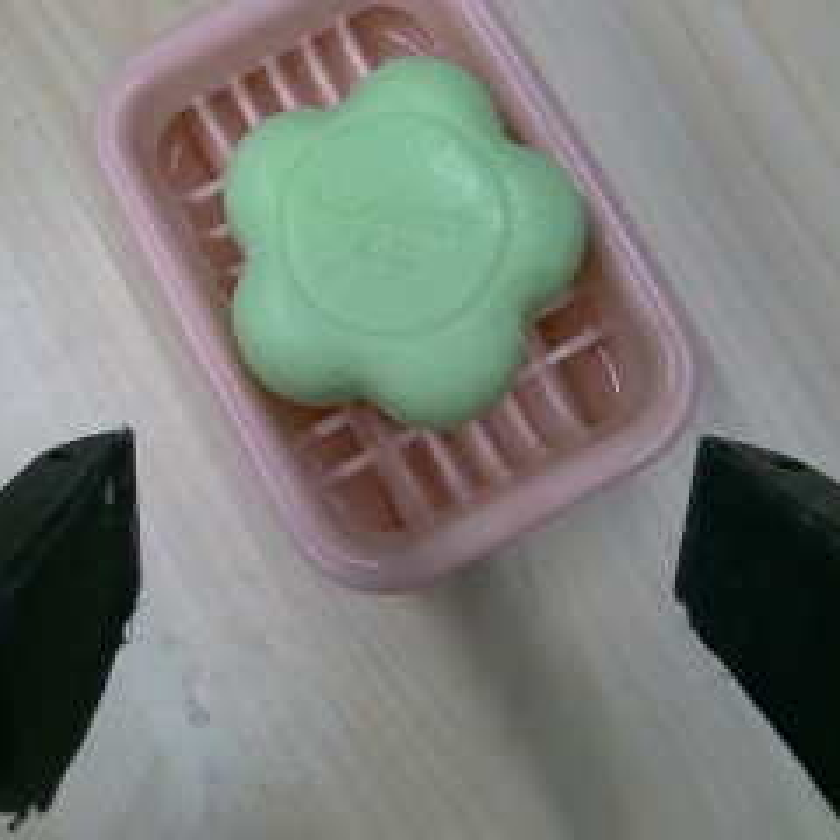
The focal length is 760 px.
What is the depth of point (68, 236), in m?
0.185
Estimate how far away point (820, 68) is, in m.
0.171
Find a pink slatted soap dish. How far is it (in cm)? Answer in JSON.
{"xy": [404, 498], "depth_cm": 14.8}
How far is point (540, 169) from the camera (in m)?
0.126
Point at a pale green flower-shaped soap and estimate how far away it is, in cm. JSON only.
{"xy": [411, 222], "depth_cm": 12.2}
